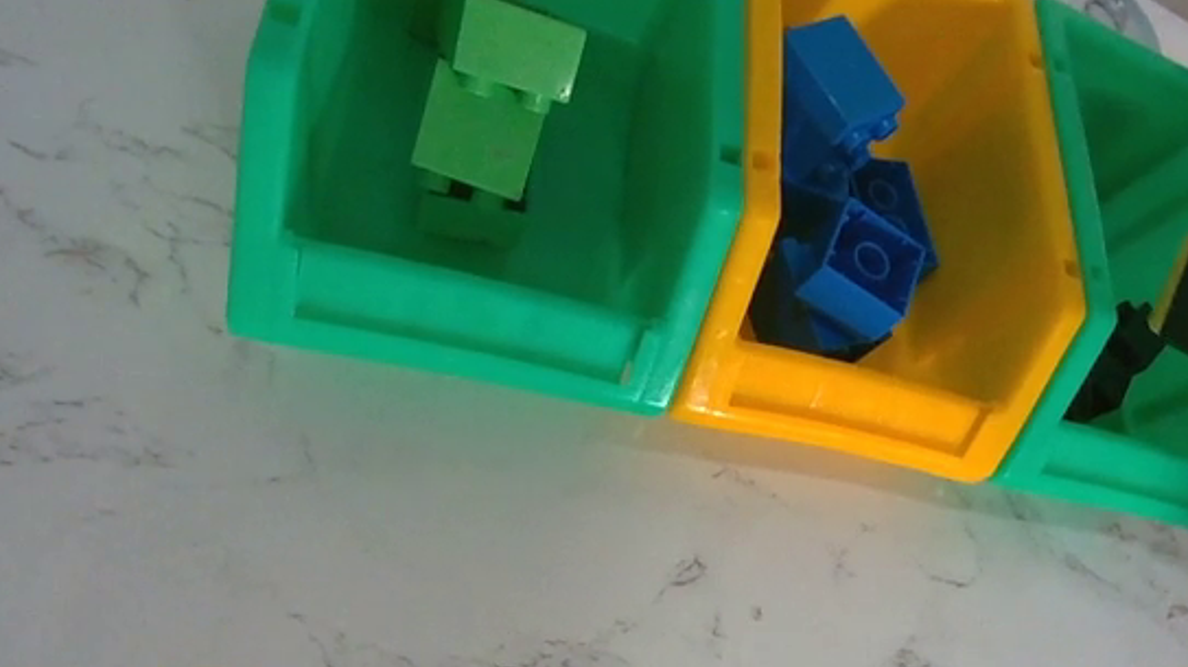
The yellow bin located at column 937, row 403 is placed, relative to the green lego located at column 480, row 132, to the right in this shot.
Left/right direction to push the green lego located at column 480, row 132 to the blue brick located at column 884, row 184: right.
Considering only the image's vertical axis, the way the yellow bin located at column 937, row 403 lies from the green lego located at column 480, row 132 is down.
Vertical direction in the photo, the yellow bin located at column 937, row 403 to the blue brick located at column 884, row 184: up.
